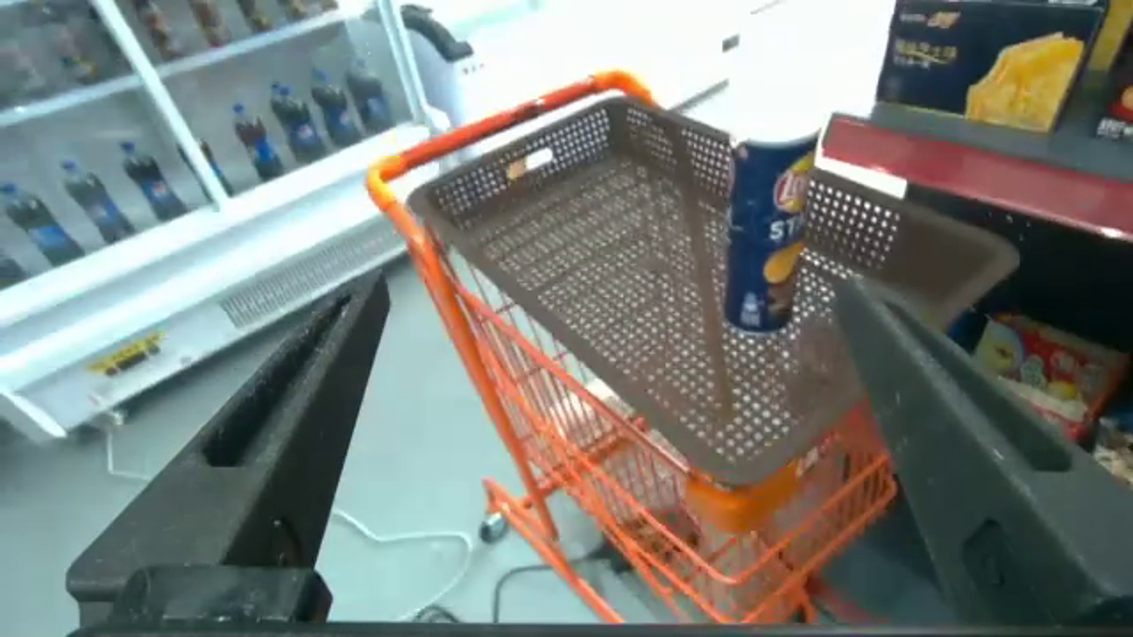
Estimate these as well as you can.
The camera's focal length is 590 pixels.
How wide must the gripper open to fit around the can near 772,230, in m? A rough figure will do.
0.06 meters

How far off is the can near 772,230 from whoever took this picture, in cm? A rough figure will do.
46 centimeters

